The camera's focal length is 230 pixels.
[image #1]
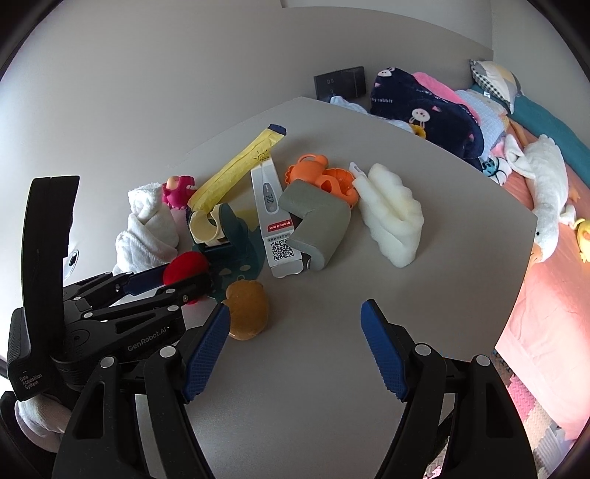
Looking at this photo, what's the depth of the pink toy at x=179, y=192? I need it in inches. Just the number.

9.4

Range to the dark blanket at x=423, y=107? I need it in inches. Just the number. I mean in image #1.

14.5

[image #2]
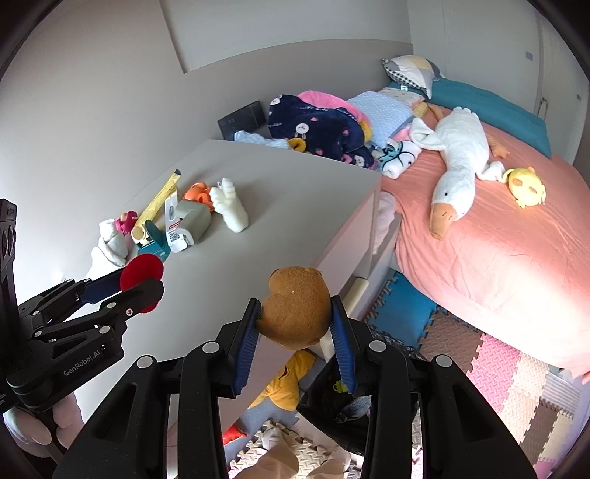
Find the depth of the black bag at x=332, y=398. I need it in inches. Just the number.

27.5

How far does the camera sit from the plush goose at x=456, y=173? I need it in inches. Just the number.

22.6

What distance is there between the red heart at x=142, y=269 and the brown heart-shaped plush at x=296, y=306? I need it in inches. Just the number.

5.0

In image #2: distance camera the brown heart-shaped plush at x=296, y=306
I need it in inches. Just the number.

4.2

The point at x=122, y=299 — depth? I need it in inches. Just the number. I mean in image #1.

7.8

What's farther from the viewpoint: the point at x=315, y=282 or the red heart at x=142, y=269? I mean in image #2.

red heart at x=142, y=269

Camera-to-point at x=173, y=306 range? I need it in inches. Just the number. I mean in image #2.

9.8

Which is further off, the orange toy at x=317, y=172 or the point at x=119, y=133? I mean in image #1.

point at x=119, y=133

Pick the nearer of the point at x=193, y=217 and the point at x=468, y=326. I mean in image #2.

point at x=193, y=217

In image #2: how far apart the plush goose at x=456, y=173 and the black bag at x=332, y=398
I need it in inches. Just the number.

35.5

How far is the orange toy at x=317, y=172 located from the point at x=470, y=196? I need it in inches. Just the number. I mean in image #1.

7.1

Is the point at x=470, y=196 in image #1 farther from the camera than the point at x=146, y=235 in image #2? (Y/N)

N

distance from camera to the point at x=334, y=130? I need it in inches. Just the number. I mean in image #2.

20.5

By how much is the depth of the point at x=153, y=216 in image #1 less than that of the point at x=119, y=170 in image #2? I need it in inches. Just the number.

8.2

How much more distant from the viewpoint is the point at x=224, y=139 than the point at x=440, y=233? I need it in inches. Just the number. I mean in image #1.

6.9

